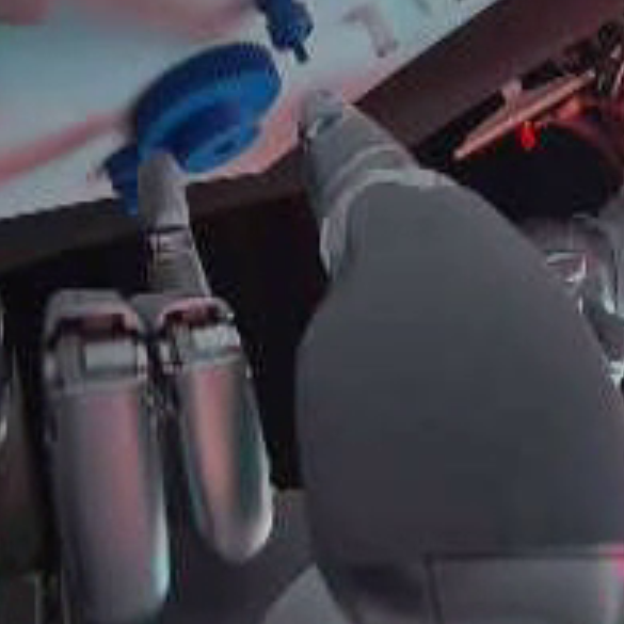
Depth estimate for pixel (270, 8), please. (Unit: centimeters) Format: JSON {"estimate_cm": 11.3}
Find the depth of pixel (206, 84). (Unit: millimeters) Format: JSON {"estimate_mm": 129}
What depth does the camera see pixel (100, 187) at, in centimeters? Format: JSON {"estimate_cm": 18.2}
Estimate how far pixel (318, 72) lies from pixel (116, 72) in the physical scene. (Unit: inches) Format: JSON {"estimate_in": 4.4}
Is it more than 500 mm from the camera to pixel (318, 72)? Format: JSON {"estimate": false}
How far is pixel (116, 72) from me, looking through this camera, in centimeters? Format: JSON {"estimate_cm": 11.1}
